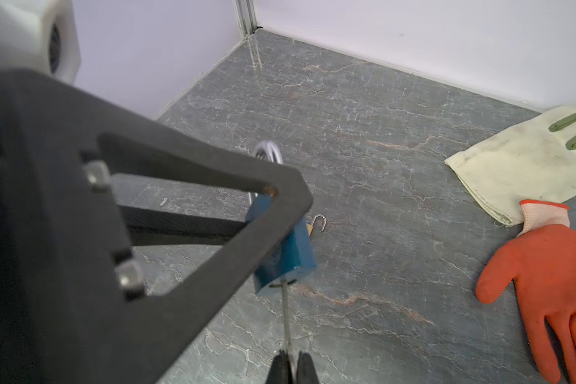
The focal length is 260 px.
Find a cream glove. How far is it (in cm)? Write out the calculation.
Location: (547, 159)
Endpoints: (530, 119), (569, 198)
Apparent size = sqrt((569 - 530)**2 + (198 - 119)**2) = 88 px
True size ~ 13.9 cm
Distance = focal length * true size / apparent size = 260 * 13.9 / 88 = 41.1 cm
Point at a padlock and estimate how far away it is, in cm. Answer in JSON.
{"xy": [288, 264], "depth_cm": 9.2}
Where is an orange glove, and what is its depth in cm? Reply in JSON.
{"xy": [547, 260], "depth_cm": 30.7}
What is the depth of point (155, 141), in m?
0.07
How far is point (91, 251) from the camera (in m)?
0.04
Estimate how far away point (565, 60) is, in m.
0.41
